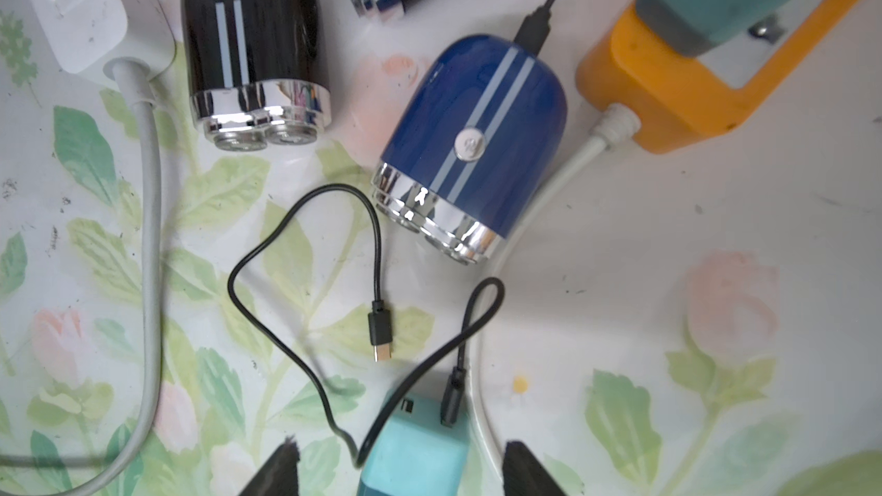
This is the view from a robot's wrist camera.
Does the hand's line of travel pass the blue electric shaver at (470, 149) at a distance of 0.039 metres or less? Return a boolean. False
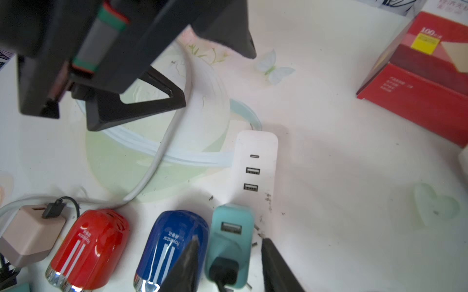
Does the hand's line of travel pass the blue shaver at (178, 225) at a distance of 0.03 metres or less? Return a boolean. False
